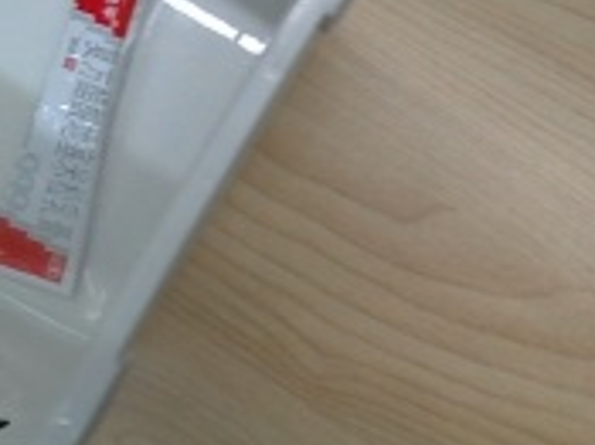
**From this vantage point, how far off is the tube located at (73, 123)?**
The depth is 248 millimetres.

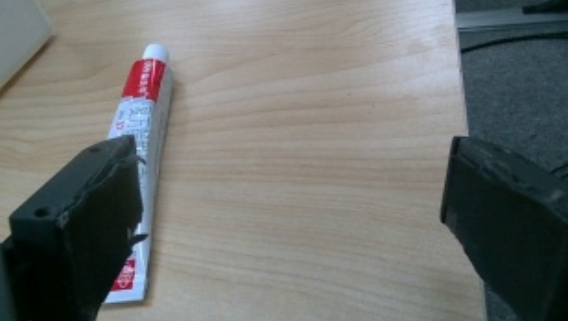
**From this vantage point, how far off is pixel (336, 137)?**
The depth is 163 millimetres.

